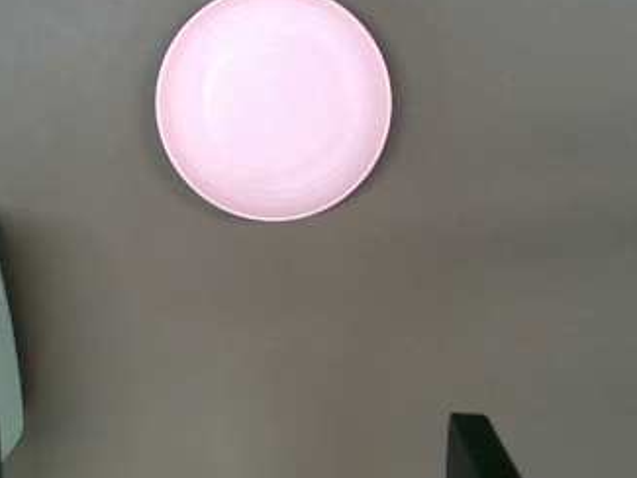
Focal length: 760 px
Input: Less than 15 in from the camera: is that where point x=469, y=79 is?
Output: no
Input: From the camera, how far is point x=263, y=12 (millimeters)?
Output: 630 mm
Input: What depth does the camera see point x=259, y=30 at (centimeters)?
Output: 63.5 cm
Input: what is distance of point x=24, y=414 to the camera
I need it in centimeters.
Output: 71.9 cm
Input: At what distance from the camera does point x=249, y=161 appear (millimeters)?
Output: 660 mm
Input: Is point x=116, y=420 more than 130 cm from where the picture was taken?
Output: no
